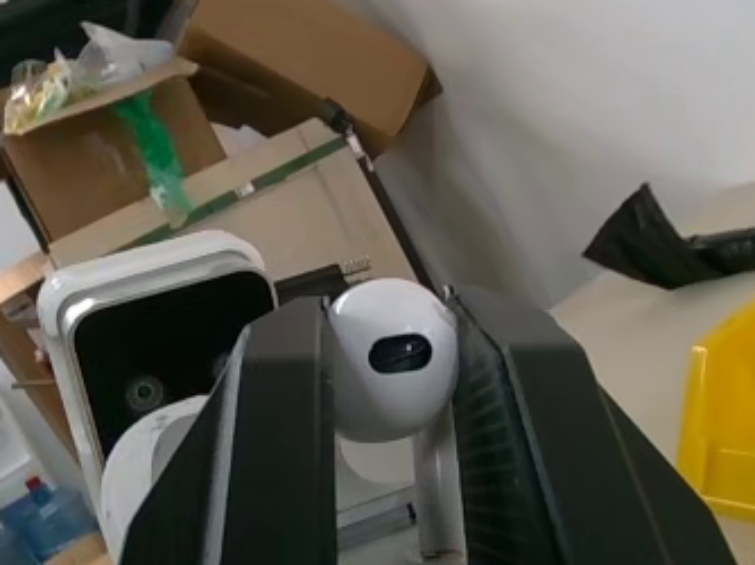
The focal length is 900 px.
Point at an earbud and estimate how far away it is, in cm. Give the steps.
Location: (392, 353)
Edges: (388, 278), (401, 437)
Apparent size = √((401 − 388)² + (437 − 278)²) = 160 px
Actual size ≈ 1.8 cm
Depth = focal length × actual size ÷ apparent size = 900 × 1.8 ÷ 160 = 10.1 cm
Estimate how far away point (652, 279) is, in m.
0.755
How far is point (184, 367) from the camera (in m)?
0.182
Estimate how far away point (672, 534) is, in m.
0.064
